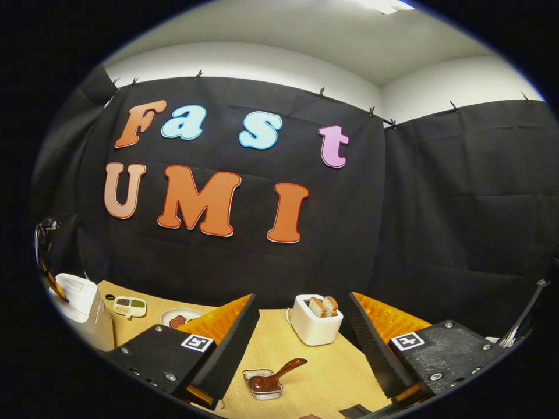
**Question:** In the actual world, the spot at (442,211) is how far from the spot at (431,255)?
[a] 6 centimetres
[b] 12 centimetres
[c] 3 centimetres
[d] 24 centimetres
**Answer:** d

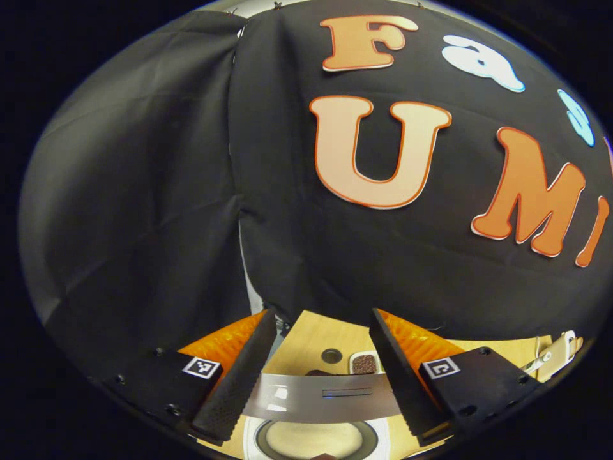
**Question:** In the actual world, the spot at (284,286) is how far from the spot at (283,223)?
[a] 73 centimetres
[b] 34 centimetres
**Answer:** b

